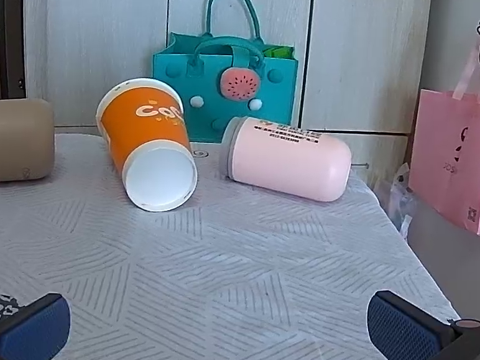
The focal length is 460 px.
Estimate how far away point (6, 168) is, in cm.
37.6
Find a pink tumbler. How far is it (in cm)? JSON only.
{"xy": [288, 158], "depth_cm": 39.7}
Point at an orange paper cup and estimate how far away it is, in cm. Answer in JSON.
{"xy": [150, 143], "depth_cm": 35.5}
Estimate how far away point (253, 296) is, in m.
0.283
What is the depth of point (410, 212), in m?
1.163
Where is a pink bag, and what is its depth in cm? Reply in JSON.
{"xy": [464, 163], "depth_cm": 85.2}
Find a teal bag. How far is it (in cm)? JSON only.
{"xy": [224, 87], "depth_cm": 89.8}
